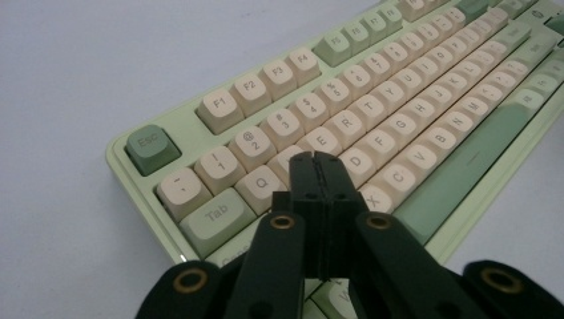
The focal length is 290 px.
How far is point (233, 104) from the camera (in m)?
0.14
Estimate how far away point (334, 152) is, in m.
0.14
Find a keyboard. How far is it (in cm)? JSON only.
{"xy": [419, 92], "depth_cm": 17.8}
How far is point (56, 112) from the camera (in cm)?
18.2
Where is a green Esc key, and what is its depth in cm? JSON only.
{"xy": [152, 149], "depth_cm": 12.6}
